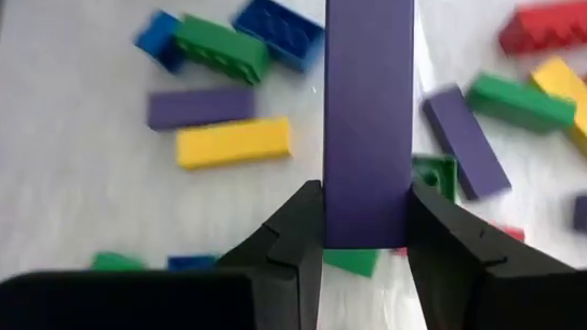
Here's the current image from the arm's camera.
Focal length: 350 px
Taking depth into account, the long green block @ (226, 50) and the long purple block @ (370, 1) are 163 mm apart.
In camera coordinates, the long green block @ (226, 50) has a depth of 236 mm.
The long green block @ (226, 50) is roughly 30 mm across.
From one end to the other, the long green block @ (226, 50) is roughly 66 mm.
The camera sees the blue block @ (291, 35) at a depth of 251 mm.
